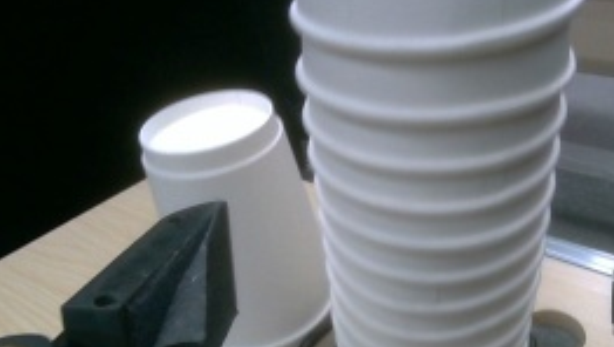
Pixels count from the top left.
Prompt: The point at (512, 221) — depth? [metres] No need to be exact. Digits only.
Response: 0.14

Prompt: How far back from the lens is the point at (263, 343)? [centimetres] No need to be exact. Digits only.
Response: 26

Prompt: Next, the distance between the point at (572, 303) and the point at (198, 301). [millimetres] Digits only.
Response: 400

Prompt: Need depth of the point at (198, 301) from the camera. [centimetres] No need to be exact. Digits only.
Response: 8

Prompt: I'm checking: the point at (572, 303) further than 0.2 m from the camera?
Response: Yes

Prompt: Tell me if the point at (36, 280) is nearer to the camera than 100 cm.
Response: Yes

